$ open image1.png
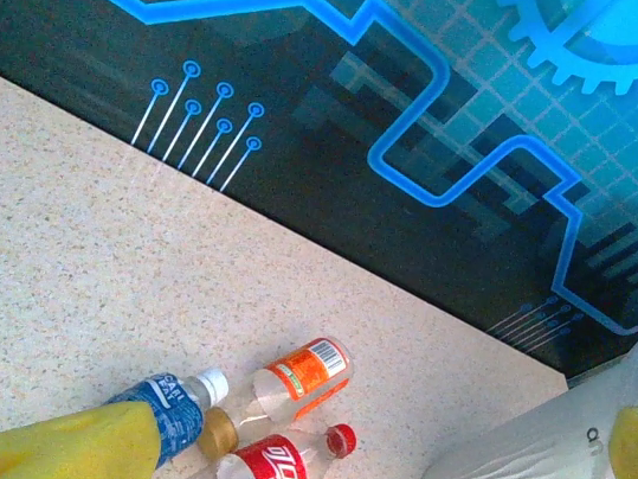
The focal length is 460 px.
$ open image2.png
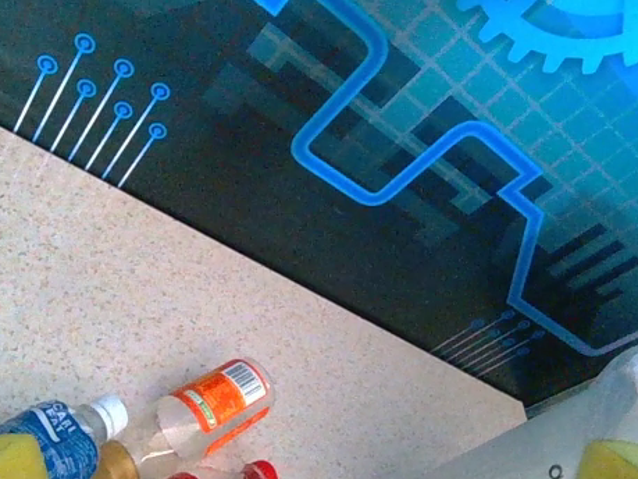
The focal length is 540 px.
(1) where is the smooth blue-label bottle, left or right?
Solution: left
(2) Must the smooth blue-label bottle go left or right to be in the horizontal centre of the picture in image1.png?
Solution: right
